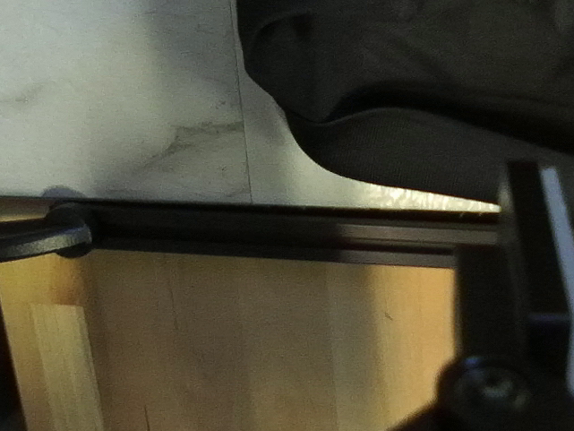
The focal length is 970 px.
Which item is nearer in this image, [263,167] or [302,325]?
[263,167]

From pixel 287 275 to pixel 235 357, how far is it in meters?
0.06

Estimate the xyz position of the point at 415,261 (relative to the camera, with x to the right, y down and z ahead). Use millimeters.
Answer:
(58, 21, 433)

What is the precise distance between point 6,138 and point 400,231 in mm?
198

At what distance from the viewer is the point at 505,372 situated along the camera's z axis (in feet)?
0.33

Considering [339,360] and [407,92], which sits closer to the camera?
[407,92]

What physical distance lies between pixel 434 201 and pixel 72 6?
7.27 inches

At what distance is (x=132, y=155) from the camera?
0.47m

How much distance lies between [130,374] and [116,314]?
0.04 meters

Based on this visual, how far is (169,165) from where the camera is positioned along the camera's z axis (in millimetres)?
467

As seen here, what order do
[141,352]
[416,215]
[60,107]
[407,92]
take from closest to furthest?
[407,92]
[416,215]
[60,107]
[141,352]

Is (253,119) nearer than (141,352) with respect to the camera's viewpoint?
Yes

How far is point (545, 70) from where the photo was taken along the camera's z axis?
38.1cm

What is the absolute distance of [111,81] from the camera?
0.46 m

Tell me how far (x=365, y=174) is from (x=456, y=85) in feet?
0.17

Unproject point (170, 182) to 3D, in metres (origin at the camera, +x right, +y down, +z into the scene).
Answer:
(-0.054, -0.016, 0.471)

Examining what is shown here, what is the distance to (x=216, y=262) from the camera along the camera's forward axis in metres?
0.49

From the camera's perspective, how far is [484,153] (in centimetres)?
38.3

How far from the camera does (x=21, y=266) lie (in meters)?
0.53

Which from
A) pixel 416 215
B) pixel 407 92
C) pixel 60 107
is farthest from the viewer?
pixel 60 107

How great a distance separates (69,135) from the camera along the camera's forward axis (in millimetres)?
478

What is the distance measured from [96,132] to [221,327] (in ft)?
0.38

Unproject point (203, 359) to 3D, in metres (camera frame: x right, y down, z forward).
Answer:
(-0.042, 0.075, 0.516)
